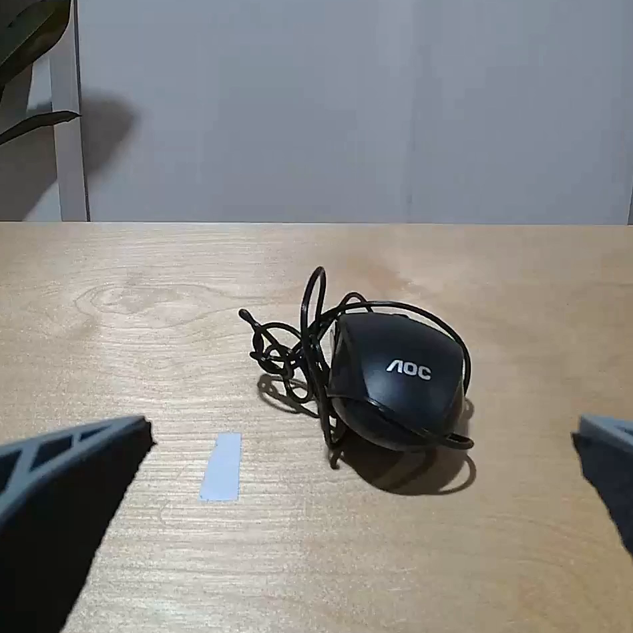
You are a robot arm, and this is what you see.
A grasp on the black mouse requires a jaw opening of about 2.1 inches.
